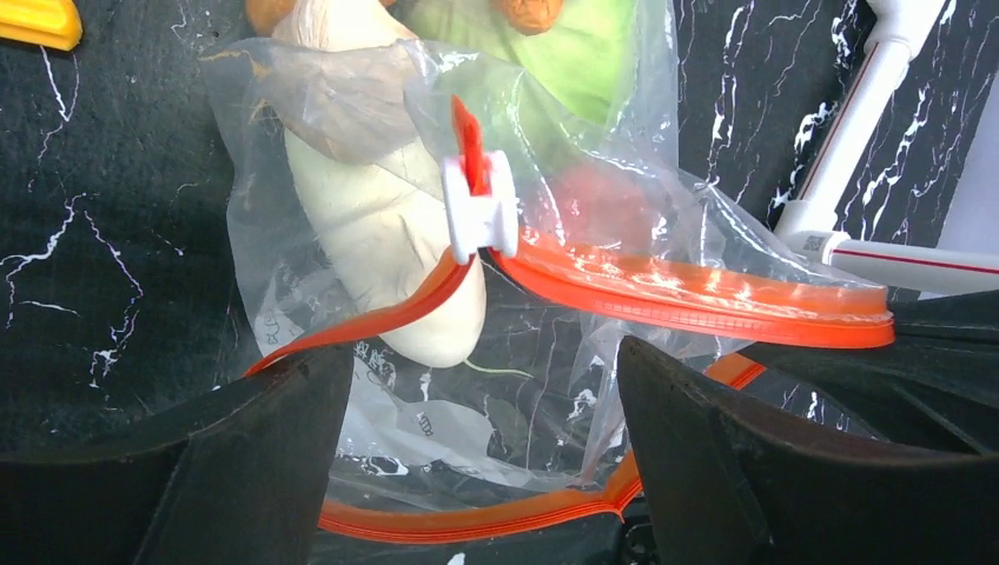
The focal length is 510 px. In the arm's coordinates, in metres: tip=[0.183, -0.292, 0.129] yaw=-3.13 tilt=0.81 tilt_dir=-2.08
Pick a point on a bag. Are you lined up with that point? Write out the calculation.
Bag: at (483, 453)
Spot straight below the gripper: (377, 283)
Gap right in the picture: about 0.057 m
Gap up in the picture: about -0.104 m
Picture right, in the arm's axes = (cos(yaw), sin(yaw)) = (cos(-3.13), sin(-3.13)) = (-1.000, -0.012)
Picture up, in the arm's axes = (-sin(yaw), cos(yaw)) = (0.012, -1.000)
Move = gap right * picture right + gap up * picture up = 0.057 * (-1.000, -0.012) + (-0.104) * (0.012, -1.000) = (-0.058, 0.103) m
Goal = tip + move = (0.183, -0.292) + (-0.058, 0.103) = (0.125, -0.189) m
Length of the move = sqrt((-0.058)^2 + 0.103^2) = 0.118 m
Lined up (within 0.02 m)? 0.118 >= 0.02, so no
